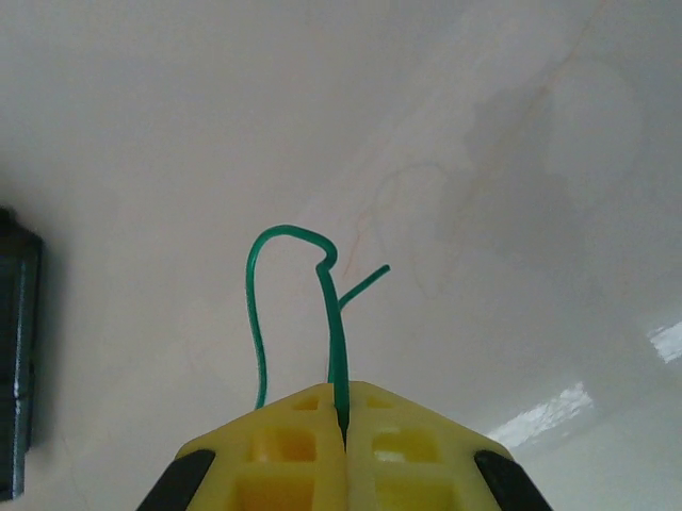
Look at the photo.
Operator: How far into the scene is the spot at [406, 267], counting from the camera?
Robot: 19.9cm
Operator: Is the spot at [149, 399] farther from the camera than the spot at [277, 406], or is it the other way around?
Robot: The spot at [149, 399]
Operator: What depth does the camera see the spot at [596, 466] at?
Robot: 19.3cm
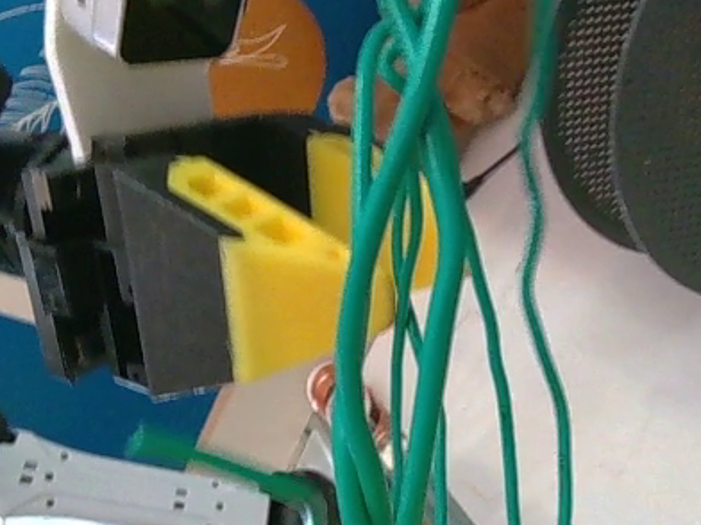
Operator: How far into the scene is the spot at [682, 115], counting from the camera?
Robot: 28.3cm
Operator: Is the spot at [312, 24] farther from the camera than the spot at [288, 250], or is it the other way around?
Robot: The spot at [312, 24]
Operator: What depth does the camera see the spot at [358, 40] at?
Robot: 79.2cm
